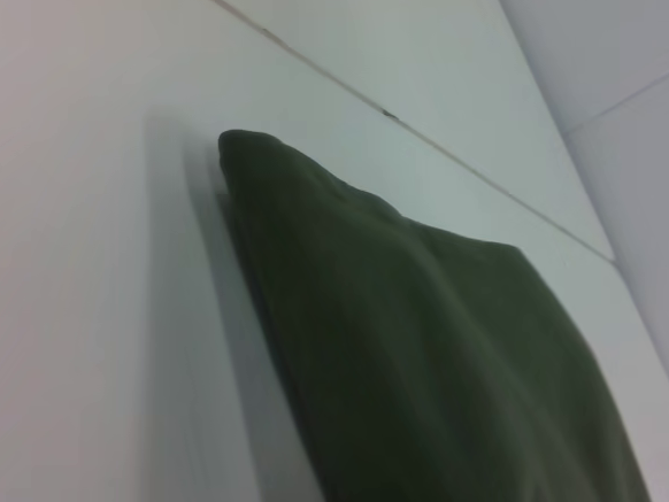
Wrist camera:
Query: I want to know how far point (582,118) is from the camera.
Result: I'd estimate 87.3 cm.
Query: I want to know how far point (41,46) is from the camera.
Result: I'd estimate 21.3 cm.
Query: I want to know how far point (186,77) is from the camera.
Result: I'd estimate 26.9 cm.
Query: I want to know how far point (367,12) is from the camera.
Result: I'd estimate 48.6 cm.
